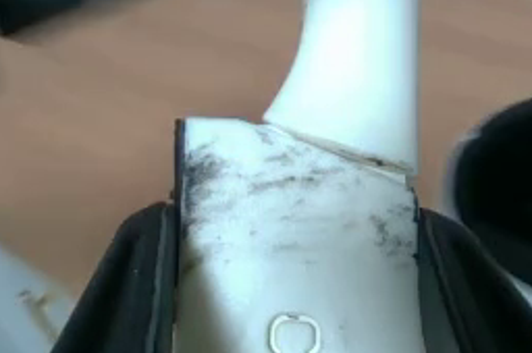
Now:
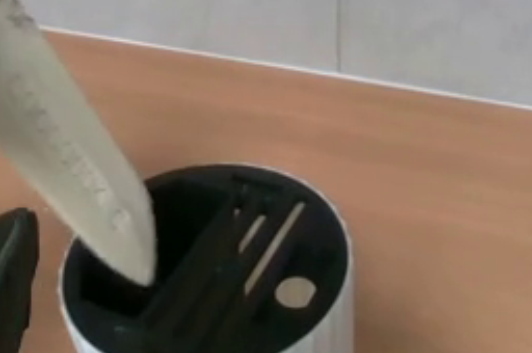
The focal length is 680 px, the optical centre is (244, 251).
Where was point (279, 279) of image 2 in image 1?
out of view
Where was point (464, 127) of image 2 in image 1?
out of view
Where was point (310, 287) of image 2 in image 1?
out of view
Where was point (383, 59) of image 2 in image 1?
out of view
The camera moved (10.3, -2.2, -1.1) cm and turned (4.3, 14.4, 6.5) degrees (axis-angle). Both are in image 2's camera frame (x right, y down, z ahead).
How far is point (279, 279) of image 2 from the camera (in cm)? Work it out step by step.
Same point in image 1: out of view, so can't triangulate
Depth ≈ 34.3 cm
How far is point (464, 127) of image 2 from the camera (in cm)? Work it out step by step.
Same point in image 1: out of view, so can't triangulate
Depth ≈ 71.6 cm
